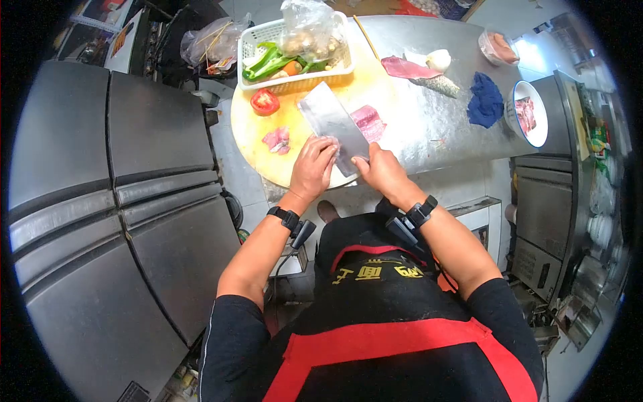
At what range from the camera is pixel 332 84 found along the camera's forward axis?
443 millimetres

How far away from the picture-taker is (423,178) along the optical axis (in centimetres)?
132.8

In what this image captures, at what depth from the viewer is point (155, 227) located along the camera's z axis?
61.2cm

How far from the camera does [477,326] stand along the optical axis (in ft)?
0.544

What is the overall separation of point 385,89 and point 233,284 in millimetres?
539

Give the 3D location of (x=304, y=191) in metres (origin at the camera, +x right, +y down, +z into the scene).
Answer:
(-0.041, -0.026, 0.428)

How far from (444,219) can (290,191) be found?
31.5cm

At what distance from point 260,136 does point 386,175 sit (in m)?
0.316

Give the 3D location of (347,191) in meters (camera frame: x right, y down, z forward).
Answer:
(0.171, -0.091, 1.503)

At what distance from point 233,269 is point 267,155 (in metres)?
0.287

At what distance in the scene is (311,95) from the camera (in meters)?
0.422

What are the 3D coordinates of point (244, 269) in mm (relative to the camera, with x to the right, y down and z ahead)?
(-132, 108, 312)

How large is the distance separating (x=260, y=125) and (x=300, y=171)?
17.6cm

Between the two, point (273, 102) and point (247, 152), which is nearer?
point (273, 102)

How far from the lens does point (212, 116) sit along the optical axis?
125.3cm

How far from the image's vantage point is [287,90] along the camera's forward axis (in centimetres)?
44.5

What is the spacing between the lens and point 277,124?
473 mm

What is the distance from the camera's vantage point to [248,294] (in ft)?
0.976

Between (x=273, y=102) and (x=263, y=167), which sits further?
(x=263, y=167)

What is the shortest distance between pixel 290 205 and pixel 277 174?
0.359ft
